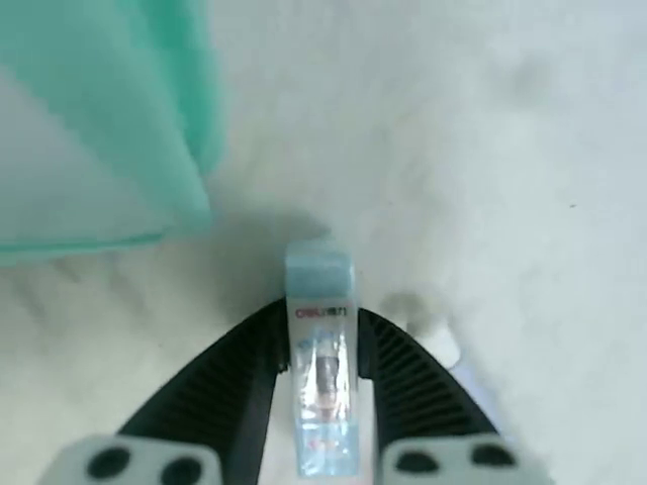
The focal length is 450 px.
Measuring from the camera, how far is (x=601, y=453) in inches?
7.20

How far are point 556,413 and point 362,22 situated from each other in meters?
0.154

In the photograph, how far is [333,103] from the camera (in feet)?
0.453

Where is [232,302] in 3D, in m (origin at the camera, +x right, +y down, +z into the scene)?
(-0.034, 0.020, 0.150)

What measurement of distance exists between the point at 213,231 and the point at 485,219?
8.9 centimetres

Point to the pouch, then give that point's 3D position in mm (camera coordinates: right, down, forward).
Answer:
(102,112), at (-71, -40, 140)

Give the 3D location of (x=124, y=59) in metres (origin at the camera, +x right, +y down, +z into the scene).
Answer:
(-0.063, -0.055, 0.137)

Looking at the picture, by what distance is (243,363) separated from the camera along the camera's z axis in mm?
106

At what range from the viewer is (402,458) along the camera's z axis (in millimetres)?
73

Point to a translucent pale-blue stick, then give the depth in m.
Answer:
(324, 395), 0.128 m

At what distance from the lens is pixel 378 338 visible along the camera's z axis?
117 millimetres

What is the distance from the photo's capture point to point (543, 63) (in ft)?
0.458

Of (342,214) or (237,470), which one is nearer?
(237,470)

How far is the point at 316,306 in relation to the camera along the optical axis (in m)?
0.123

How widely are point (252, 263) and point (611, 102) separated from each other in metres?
0.126

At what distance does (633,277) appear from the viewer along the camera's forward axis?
16.3 centimetres

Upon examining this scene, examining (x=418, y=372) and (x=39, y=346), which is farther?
(x=39, y=346)

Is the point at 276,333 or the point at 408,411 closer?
the point at 408,411

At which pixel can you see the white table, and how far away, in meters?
[485,152], 0.146 meters

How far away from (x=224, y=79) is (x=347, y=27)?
0.127 feet
